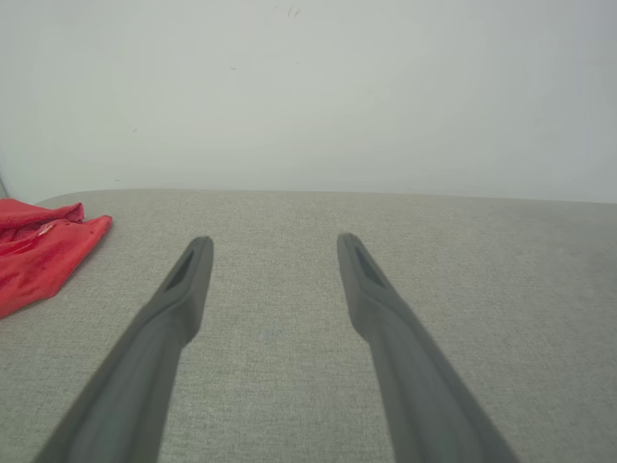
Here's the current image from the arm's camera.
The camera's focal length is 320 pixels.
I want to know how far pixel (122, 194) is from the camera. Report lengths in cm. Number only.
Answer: 45.5
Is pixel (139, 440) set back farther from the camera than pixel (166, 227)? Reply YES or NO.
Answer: NO
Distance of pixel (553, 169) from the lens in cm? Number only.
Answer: 70.1
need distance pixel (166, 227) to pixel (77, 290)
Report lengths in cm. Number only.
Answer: 12.2
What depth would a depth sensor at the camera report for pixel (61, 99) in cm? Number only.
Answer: 57.2
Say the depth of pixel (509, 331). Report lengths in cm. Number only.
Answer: 26.3
